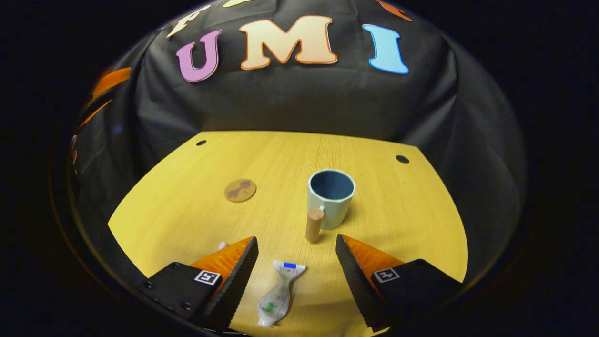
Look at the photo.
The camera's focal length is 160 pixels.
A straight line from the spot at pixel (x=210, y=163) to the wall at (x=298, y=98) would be 42.7 centimetres long.
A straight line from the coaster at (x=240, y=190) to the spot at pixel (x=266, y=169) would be 11.0 centimetres long.
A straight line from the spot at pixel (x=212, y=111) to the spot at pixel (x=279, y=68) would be 37.8 centimetres long.
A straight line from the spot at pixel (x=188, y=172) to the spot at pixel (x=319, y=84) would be 59.5 centimetres long.
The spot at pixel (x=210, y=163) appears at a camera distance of 47.2 centimetres.
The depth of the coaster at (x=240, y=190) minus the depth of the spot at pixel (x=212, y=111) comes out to -23.0 centimetres.
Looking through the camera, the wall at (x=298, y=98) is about 54.5 centimetres away.
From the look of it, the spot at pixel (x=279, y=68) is 45.9 centimetres from the camera.
